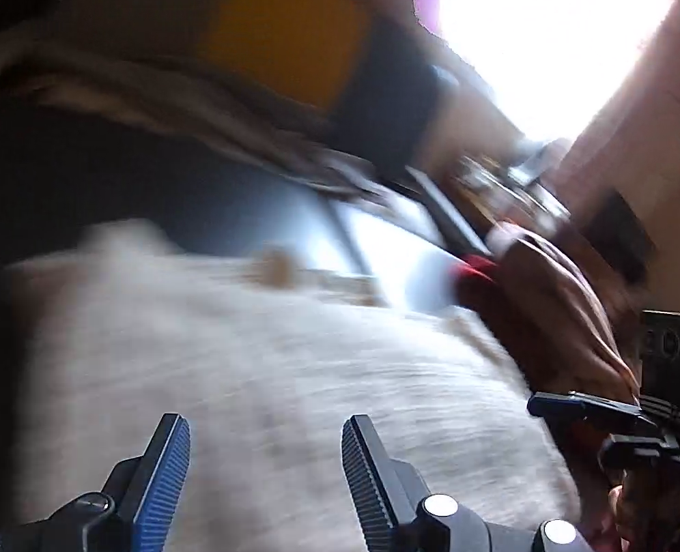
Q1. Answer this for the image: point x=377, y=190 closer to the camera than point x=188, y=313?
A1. No

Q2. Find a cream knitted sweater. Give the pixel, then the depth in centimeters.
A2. x=275, y=415, 21.2 cm

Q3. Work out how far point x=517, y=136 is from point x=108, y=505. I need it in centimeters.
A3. 212.7

